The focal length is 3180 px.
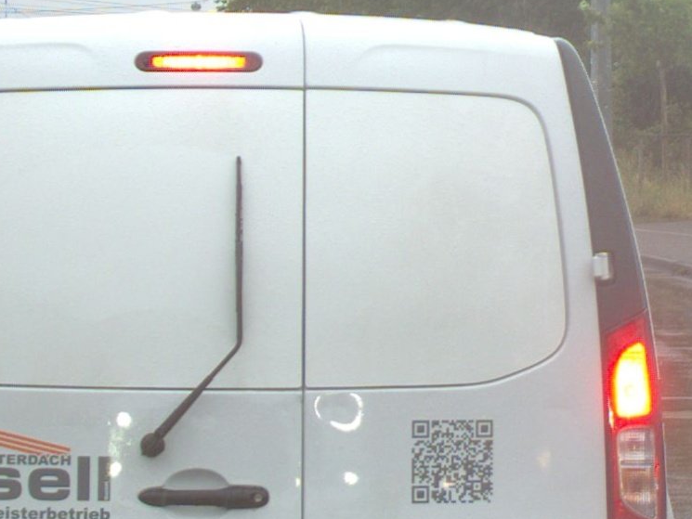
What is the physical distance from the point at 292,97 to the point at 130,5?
340 mm

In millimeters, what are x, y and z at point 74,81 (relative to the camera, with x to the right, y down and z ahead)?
(-500, -327, 5889)

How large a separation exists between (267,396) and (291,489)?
0.18 meters

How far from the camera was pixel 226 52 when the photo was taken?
5.87 metres

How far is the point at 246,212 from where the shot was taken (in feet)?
19.0

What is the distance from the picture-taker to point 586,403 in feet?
19.2

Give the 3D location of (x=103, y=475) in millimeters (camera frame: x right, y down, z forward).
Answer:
(-439, 390, 5781)

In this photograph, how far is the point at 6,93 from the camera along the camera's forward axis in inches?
232

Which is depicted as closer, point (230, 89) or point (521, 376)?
point (521, 376)

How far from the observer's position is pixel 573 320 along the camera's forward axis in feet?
19.0

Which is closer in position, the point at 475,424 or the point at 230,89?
the point at 475,424

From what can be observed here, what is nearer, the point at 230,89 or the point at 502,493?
the point at 502,493

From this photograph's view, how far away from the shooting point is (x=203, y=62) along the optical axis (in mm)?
5842

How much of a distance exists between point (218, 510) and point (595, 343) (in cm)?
75

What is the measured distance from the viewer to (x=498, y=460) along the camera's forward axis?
19.0ft

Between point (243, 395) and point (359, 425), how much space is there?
0.22m

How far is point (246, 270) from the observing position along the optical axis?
5774mm

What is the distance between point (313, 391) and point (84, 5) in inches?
32.1

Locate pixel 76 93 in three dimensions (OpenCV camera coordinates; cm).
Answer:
(-50, -30, 587)

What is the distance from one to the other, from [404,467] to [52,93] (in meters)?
0.94

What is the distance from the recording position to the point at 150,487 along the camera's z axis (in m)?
5.78
